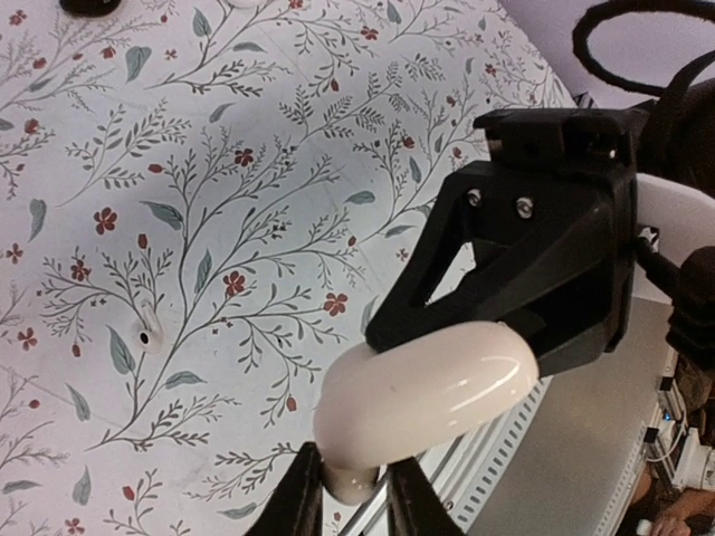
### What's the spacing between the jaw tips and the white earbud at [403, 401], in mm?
37 millimeters.

